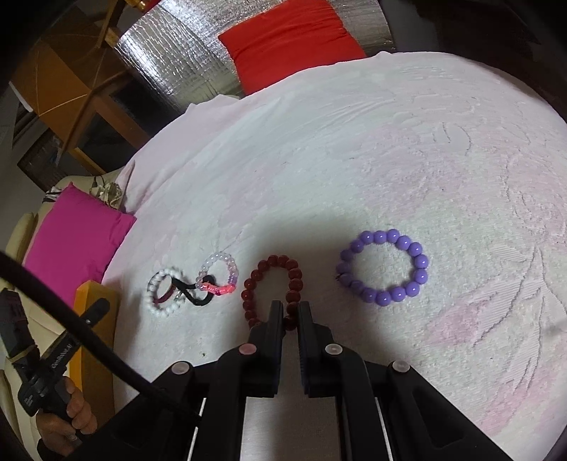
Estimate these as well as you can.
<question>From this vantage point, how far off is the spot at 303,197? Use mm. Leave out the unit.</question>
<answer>196</answer>
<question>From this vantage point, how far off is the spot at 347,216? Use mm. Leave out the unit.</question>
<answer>164</answer>
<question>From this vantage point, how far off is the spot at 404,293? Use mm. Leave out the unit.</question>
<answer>114</answer>
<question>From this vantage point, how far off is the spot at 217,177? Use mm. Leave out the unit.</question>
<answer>298</answer>
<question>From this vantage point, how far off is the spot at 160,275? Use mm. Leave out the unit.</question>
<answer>262</answer>
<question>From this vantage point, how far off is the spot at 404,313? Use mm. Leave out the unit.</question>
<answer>114</answer>
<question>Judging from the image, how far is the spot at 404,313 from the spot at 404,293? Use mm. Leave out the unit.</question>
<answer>13</answer>
